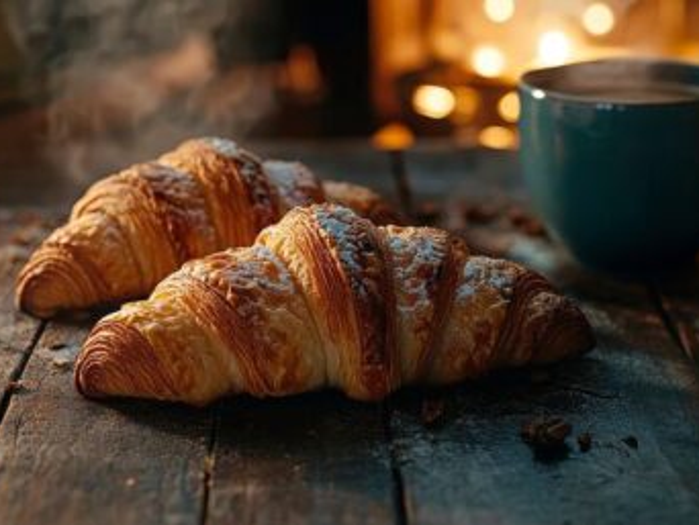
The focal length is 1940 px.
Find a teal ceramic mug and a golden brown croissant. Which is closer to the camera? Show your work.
Teal ceramic mug: at (642, 158), depth ≈ 71.7 cm
Golden brown croissant: at (330, 315), depth ≈ 62.7 cm
Comparison: 62.7 < 71.7
Closer to the camera: golden brown croissant
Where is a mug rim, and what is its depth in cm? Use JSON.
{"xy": [591, 101], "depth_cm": 71.5}
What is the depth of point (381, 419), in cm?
62.6
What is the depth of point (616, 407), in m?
0.636
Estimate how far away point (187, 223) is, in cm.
70.1
